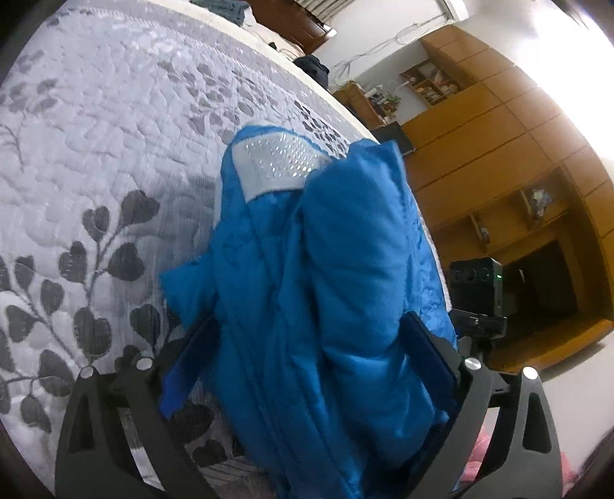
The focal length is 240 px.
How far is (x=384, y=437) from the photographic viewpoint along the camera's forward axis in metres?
0.078

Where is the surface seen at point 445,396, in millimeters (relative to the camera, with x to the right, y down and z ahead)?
(51, 54, 66)

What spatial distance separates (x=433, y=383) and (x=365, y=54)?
3353mm

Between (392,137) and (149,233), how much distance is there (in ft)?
7.480

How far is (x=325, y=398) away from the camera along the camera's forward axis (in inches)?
3.32

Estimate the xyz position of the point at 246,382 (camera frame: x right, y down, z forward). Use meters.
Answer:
(-0.028, 0.058, 0.093)

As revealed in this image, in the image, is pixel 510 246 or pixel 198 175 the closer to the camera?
pixel 198 175

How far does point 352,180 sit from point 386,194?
0.044ft

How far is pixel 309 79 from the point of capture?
1.861 ft

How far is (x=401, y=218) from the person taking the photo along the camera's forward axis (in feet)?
0.283

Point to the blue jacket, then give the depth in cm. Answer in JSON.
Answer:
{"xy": [315, 276], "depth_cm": 9.0}

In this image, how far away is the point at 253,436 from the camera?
8.9 cm

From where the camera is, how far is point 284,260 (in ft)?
0.309

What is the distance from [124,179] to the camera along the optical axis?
10.8cm

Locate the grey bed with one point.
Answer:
(96, 154)

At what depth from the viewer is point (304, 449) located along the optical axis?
76 mm

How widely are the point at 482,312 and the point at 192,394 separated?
1.124 feet

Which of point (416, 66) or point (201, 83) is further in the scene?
point (416, 66)

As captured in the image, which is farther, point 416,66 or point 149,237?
point 416,66
